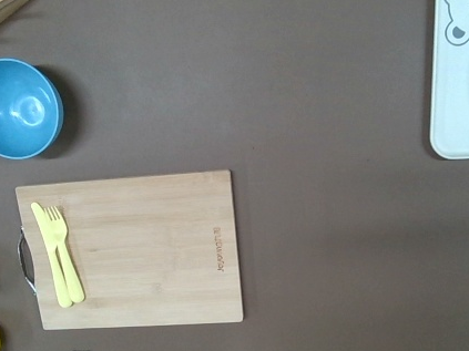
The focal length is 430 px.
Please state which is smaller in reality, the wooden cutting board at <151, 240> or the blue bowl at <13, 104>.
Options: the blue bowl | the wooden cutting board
the blue bowl
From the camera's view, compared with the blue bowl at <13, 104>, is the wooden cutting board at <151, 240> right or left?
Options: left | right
right
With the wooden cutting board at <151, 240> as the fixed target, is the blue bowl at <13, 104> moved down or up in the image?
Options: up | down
down
